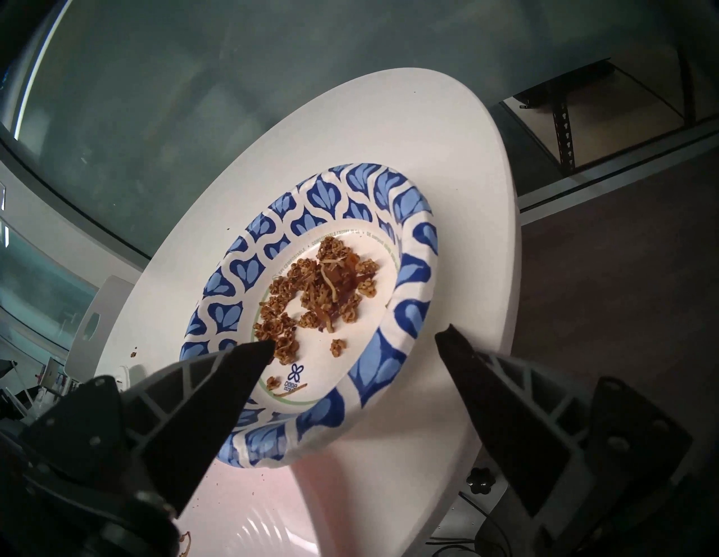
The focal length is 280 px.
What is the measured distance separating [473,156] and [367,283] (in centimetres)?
11.0

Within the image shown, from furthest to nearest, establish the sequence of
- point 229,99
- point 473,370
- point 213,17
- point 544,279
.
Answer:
1. point 544,279
2. point 229,99
3. point 213,17
4. point 473,370

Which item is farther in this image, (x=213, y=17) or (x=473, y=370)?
(x=213, y=17)

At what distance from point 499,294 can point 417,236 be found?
4.7 cm

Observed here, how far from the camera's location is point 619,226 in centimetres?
69.9

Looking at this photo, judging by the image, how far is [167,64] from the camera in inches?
23.84

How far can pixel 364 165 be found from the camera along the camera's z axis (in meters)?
0.16

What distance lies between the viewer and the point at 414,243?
0.11 metres

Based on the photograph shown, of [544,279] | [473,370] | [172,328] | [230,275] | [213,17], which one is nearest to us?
[473,370]

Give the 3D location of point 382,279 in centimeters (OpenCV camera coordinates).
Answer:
(1.6, 0.4, 16.3)

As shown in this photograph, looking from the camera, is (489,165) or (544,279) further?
(544,279)

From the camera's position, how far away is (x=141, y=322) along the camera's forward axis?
45.3cm

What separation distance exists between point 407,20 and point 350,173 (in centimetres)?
63.9

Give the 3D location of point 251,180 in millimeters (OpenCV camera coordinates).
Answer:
(-187, -165, 478)

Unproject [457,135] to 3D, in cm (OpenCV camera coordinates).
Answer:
(7.7, -10.4, 19.7)

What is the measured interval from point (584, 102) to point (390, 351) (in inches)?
58.25

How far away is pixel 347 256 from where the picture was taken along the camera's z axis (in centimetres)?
18.7

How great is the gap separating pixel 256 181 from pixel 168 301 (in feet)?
0.80

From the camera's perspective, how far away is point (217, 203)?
1.803ft

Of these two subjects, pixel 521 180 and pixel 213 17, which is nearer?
pixel 213 17

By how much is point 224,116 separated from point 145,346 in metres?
0.68

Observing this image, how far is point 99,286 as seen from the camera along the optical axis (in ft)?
4.24

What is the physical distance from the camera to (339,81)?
2.170 ft
